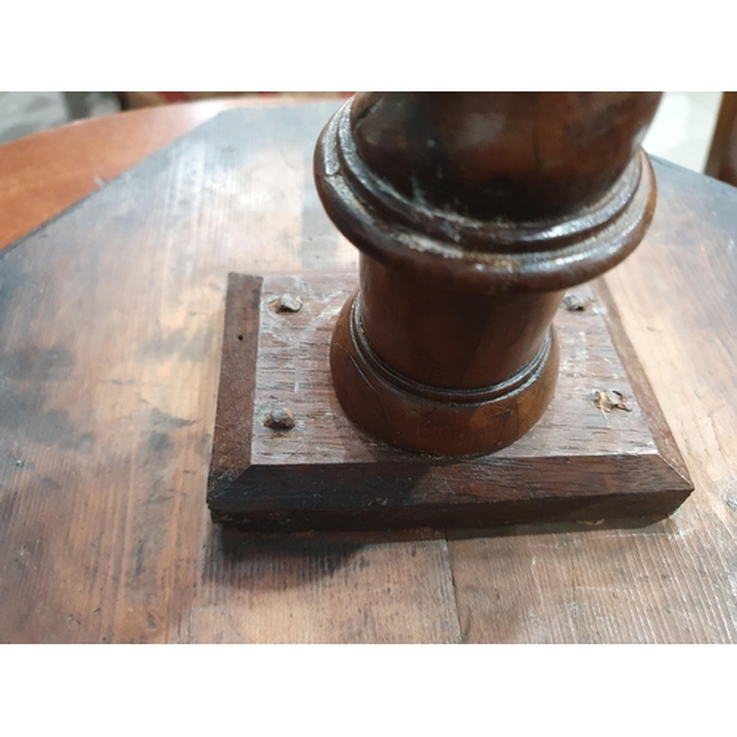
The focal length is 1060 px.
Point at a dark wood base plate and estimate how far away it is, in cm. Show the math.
Pixel: (411, 484)
Opposite edges: (217, 413), (677, 453)
Span in the image = √((677 - 217)² + (453 - 413)²) = 462 px
Real span ≈ 16.5 cm
Distance = focal length · real span / span in the image = 1060 · 16.5 / 462 = 37.9 cm
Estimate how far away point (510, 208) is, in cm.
29.0
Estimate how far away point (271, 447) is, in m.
0.374
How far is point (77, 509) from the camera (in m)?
0.384
